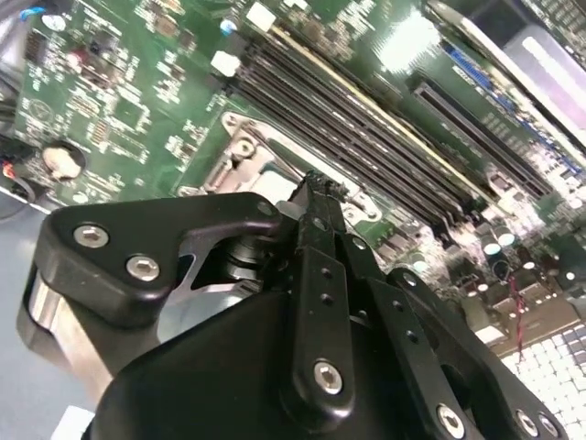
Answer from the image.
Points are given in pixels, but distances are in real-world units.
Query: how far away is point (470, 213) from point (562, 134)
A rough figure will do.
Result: approx 0.09 m
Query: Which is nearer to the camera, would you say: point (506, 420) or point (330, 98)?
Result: That's point (506, 420).
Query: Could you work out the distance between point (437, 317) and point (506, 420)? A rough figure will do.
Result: The distance is about 0.03 m.
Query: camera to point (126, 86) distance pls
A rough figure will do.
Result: Maybe 0.18 m.
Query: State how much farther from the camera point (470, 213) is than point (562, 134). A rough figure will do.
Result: Point (470, 213) is farther by 0.09 m.
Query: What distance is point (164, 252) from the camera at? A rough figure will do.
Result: About 0.08 m.
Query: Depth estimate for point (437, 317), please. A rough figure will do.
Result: Approximately 0.10 m.
